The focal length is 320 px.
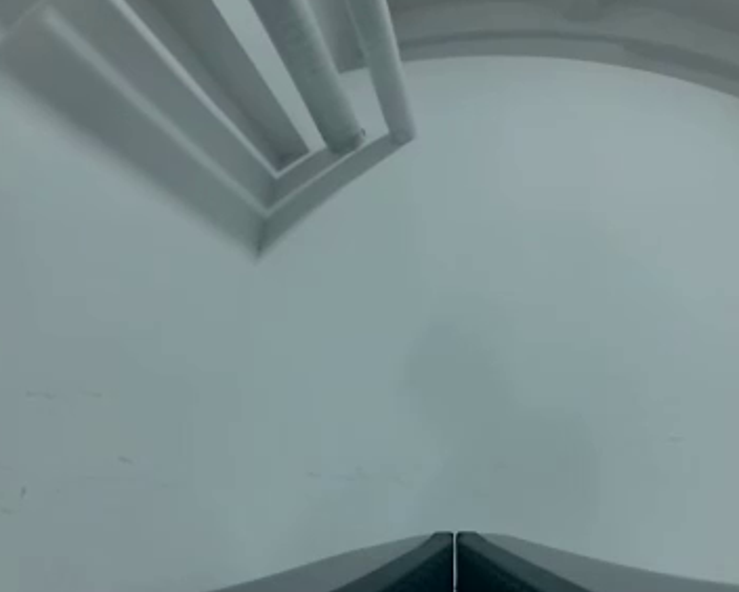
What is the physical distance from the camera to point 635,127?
2.616 ft

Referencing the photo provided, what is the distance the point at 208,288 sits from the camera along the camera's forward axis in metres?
0.852

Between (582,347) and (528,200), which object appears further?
(528,200)

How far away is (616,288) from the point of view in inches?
26.55

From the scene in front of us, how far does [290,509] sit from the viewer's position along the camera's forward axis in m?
0.782

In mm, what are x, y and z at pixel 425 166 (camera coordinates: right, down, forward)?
(153, -396, 968)

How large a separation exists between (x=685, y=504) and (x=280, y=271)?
4.396 ft

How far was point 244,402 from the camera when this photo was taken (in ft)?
3.012

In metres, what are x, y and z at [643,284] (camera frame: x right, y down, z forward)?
(0.702, -0.074, 0.651)

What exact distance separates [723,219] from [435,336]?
968 mm

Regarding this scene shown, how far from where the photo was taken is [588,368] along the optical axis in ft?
2.097

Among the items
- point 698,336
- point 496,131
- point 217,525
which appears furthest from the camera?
point 496,131

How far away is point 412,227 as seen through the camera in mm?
914

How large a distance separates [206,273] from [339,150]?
567 mm

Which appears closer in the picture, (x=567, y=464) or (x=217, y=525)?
(x=567, y=464)

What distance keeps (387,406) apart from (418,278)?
35.0 cm

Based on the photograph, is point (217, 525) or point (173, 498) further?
point (217, 525)

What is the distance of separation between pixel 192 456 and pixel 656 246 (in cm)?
135.3

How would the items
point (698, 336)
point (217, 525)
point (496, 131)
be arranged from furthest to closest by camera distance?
1. point (496, 131)
2. point (217, 525)
3. point (698, 336)

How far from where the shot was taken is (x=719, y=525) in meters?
0.353

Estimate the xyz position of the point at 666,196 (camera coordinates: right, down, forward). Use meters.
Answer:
(0.830, -0.362, 0.697)

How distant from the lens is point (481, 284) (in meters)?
0.798

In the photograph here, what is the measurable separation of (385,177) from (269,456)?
2.919 feet
